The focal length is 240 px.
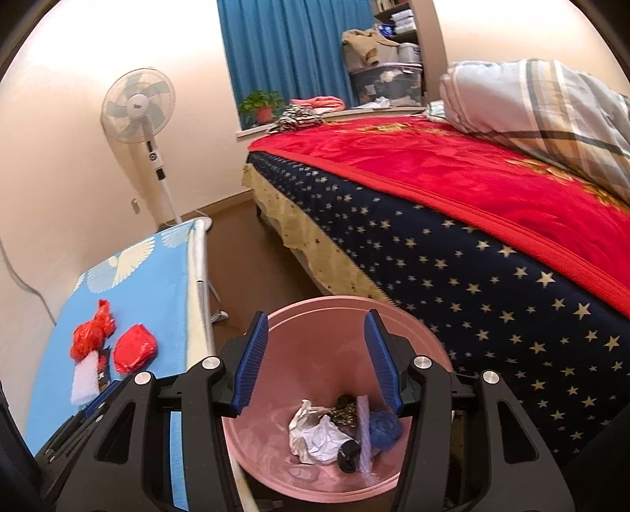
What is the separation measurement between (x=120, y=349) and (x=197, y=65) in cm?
168.5

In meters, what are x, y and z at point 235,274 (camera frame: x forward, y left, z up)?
(1.026, 0.348, -0.069)

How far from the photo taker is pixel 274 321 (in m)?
0.307

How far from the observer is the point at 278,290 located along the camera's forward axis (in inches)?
35.71

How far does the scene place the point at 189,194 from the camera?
1462 millimetres

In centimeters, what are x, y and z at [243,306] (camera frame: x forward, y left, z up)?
(85.9, 26.3, -17.5)

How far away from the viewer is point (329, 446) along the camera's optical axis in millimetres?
323

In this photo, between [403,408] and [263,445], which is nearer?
[403,408]

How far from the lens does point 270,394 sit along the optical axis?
0.313m

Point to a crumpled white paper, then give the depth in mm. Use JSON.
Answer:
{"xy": [315, 434], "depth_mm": 339}

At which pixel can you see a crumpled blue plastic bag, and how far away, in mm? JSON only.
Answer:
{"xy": [384, 428], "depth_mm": 306}

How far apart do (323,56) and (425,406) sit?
2.729 meters

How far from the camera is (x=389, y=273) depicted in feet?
0.937

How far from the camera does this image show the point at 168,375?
226mm

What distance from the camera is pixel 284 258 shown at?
3.495 ft

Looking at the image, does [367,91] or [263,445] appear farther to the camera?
[367,91]

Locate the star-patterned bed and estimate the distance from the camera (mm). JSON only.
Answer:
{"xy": [493, 284], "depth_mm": 154}

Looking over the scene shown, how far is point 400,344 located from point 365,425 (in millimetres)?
339

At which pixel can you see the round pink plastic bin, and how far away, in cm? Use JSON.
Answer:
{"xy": [426, 347], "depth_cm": 24.6}

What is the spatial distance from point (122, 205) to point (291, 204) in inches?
41.12

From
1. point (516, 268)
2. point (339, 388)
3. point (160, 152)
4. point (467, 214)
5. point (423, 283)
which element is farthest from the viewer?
point (160, 152)
